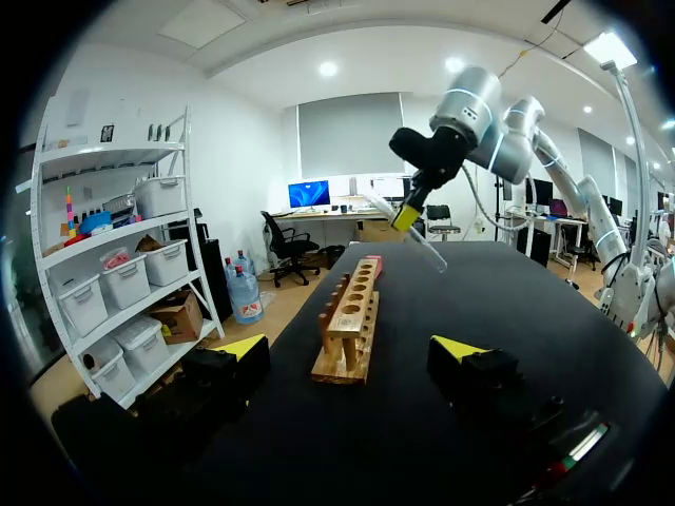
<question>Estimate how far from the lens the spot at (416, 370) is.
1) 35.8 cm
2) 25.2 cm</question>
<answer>2)</answer>
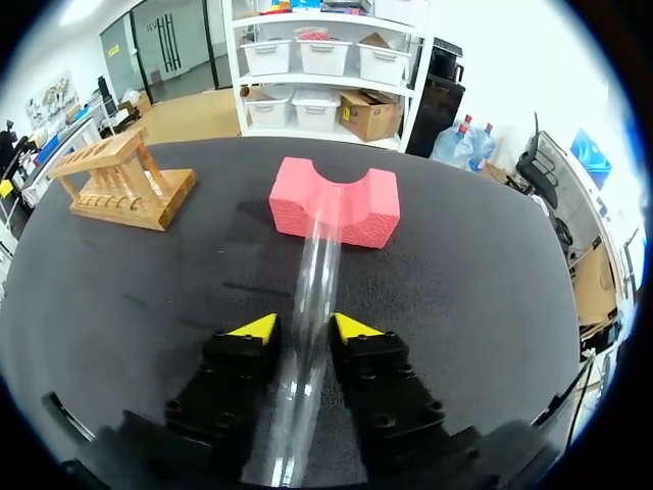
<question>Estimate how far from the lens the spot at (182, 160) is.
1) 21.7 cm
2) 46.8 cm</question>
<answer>1)</answer>
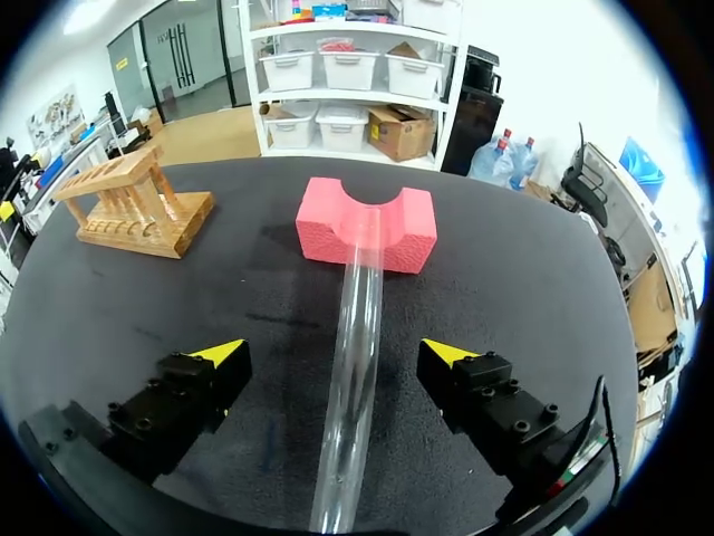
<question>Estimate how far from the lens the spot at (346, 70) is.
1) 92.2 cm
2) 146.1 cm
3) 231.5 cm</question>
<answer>1)</answer>
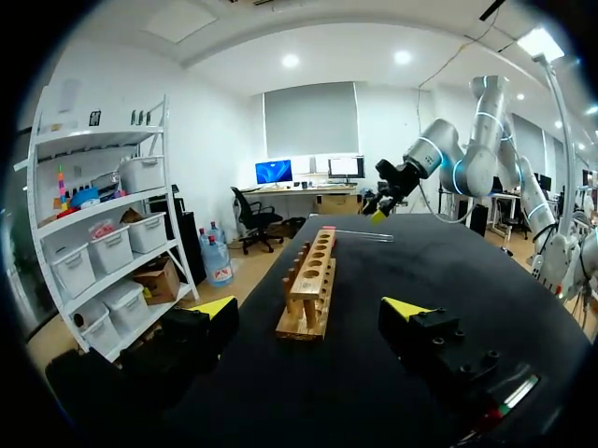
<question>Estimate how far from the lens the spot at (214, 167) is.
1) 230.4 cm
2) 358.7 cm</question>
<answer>1)</answer>
